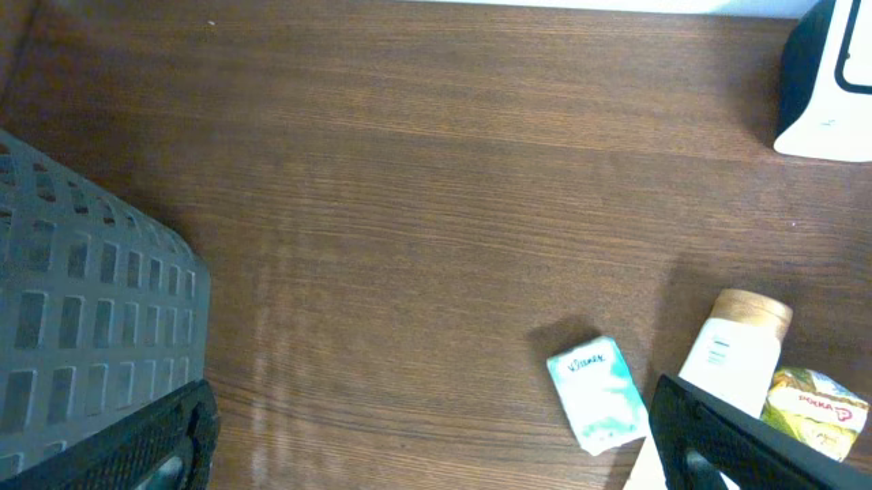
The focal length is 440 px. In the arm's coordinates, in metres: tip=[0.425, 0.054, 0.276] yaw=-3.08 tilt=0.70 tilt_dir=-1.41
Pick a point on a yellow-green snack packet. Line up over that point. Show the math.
Yellow-green snack packet: at (812, 409)
Where the gripper would land: (464, 368)
Error right in the image ~ 0.247 m
Error up in the image ~ -0.025 m
Image right, in the arm's axes = (cos(yaw), sin(yaw)) = (cos(-3.08), sin(-3.08)) = (-0.998, -0.062)
Image up, in the arm's axes = (-sin(yaw), cos(yaw)) = (0.062, -0.998)
Move = error right * image right + error up * image up = 0.247 * (-0.998, -0.062) + (-0.025) * (0.062, -0.998) = (-0.248, 0.010) m
Goal = tip + move = (0.425, 0.054) + (-0.248, 0.010) = (0.177, 0.064) m
Distance to move = sqrt((-0.248)**2 + 0.010**2) = 0.248 m
Lined up before the move (within 0.02 m)? 0.248 >= 0.02, so no
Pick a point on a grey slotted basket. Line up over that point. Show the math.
Grey slotted basket: at (104, 276)
Where the gripper would land: (464, 368)
Error right in the image ~ -0.209 m
Error up in the image ~ 0.053 m
Image right, in the arm's axes = (cos(yaw), sin(yaw)) = (cos(-3.08), sin(-3.08)) = (-0.998, -0.062)
Image up, in the arm's axes = (-sin(yaw), cos(yaw)) = (0.062, -0.998)
Move = error right * image right + error up * image up = -0.209 * (-0.998, -0.062) + 0.053 * (0.062, -0.998) = (0.212, -0.040) m
Goal = tip + move = (0.425, 0.054) + (0.212, -0.040) = (0.637, 0.014) m
Distance to move = sqrt(0.212**2 + (-0.040)**2) = 0.216 m
Lined up before the move (within 0.02 m)? 0.216 >= 0.02, so no
